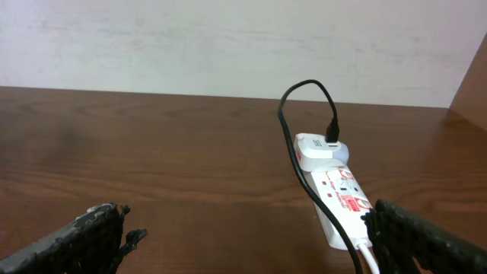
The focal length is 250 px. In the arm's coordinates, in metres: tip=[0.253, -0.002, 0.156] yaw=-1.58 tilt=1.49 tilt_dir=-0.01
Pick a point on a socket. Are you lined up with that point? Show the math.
Socket: pixel (339, 193)
Going straight down, the gripper lands: below the image
Gap right in the image ~ 0.126 m
Gap up in the image ~ 0.168 m
Image right, in the arm's axes = (cos(yaw), sin(yaw)) = (cos(-1.58), sin(-1.58)) = (-0.009, -1.000)
Image up, in the arm's axes = (-sin(yaw), cos(yaw)) = (1.000, -0.009)
Move = gap right * image right + gap up * image up = 0.126 * (-0.009, -1.000) + 0.168 * (1.000, -0.009) = (0.167, -0.128) m
Goal = tip + move = (0.253, -0.002) + (0.167, -0.128) = (0.420, -0.130) m
Length of the move = sqrt(0.167**2 + (-0.128)**2) = 0.210 m
Lined up (within 0.02 m)? 0.210 >= 0.02, so no
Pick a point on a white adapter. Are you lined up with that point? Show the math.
White adapter: pixel (319, 148)
Going straight down, the gripper lands: below the image
Gap right in the image ~ 0.108 m
Gap up in the image ~ 0.217 m
Image right, in the arm's axes = (cos(yaw), sin(yaw)) = (cos(-1.58), sin(-1.58)) = (-0.009, -1.000)
Image up, in the arm's axes = (-sin(yaw), cos(yaw)) = (1.000, -0.009)
Move = gap right * image right + gap up * image up = 0.108 * (-0.009, -1.000) + 0.217 * (1.000, -0.009) = (0.216, -0.110) m
Goal = tip + move = (0.253, -0.002) + (0.216, -0.110) = (0.469, -0.112) m
Length of the move = sqrt(0.216**2 + (-0.110)**2) = 0.242 m
Lined up (within 0.02 m)? 0.242 >= 0.02, so no
